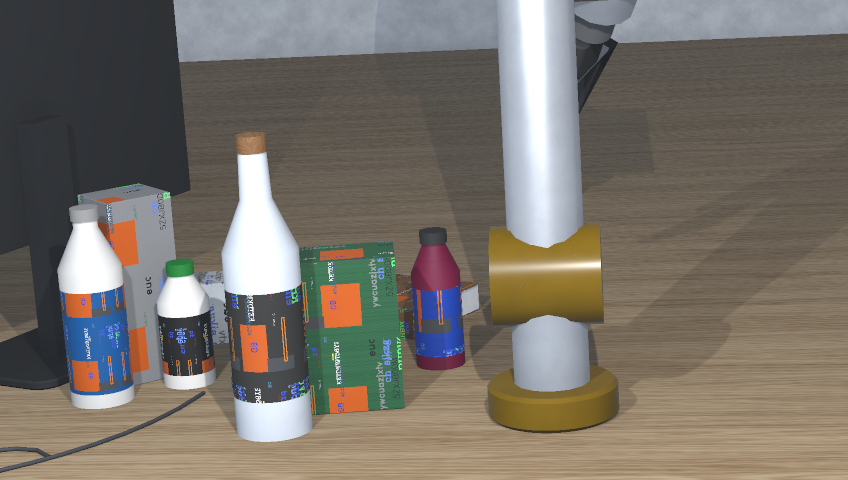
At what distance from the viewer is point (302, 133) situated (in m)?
3.684

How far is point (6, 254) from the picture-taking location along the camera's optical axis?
9.431ft

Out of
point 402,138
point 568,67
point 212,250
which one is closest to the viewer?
point 568,67

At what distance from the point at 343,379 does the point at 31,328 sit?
572 millimetres

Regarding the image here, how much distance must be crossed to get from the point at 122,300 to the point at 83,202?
5.37 inches

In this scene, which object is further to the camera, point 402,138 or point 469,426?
point 402,138

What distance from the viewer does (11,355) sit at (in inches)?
91.44

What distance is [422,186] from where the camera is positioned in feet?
10.350

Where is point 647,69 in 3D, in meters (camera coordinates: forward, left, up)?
(4.165, -0.460, 0.351)

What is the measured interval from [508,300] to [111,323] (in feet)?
1.455

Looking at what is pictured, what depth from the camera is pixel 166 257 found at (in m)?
2.207

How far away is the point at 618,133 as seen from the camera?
11.444 ft

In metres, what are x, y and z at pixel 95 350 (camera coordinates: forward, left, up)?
(2.121, 0.344, -0.116)

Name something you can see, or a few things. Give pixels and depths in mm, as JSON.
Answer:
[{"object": "bottle", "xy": [94, 316], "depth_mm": 2113}]

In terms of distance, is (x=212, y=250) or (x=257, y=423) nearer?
(x=257, y=423)

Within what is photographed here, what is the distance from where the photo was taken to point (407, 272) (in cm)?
262.7

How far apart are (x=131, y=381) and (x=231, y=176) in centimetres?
120.0

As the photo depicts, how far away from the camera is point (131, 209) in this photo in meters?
2.174
